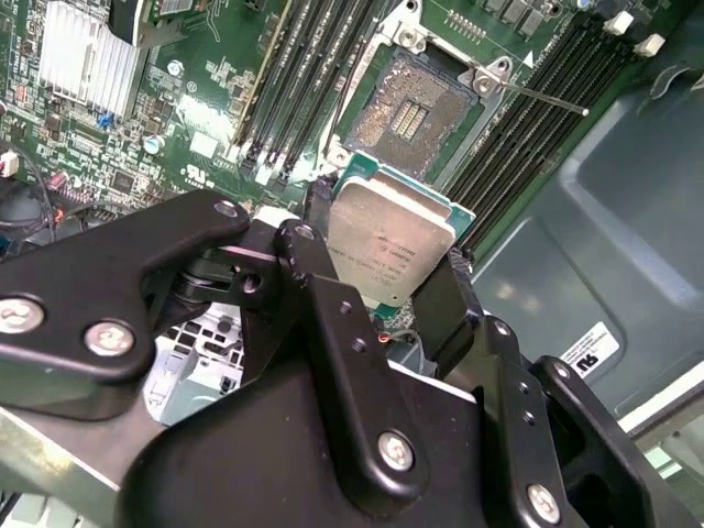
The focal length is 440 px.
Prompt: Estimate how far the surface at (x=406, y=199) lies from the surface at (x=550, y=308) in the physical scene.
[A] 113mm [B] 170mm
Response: A

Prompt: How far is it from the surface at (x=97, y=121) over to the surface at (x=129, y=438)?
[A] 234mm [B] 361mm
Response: A

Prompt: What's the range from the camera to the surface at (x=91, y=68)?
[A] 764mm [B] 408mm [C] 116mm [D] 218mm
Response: D

